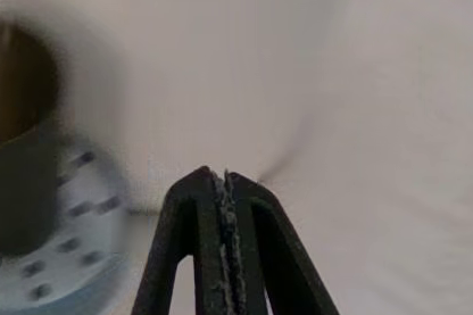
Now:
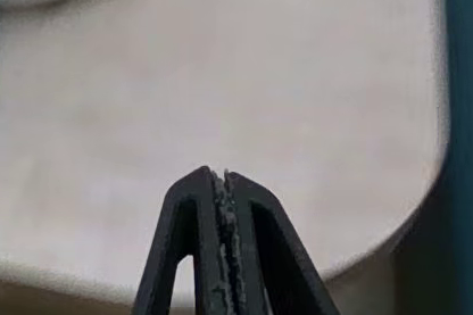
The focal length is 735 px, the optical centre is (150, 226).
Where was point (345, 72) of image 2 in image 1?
out of view
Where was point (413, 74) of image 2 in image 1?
out of view
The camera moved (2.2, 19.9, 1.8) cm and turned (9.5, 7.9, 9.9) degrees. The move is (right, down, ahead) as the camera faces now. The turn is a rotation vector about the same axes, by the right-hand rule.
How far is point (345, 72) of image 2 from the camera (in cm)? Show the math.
Same point in image 1: out of view, so can't triangulate
Estimated depth ≈ 40.6 cm
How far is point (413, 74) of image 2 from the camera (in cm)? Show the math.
Same point in image 1: out of view, so can't triangulate
Estimated depth ≈ 40.3 cm
